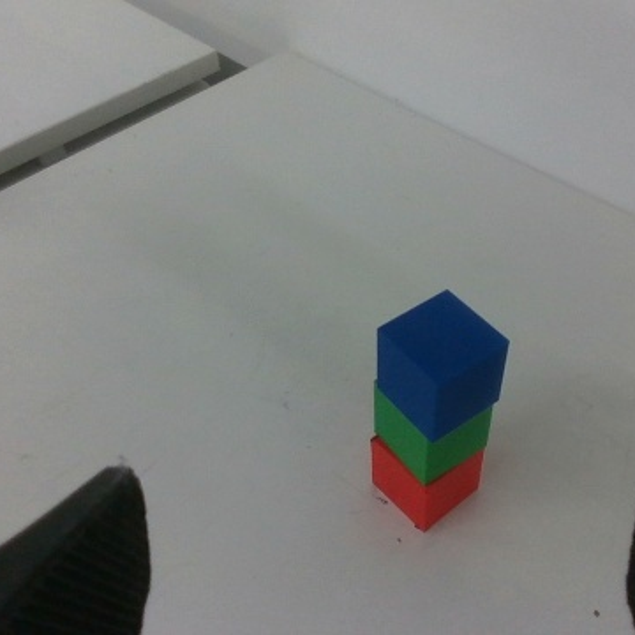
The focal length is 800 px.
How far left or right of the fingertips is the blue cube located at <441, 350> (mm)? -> right by 44
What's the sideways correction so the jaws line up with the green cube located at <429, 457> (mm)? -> right by 41
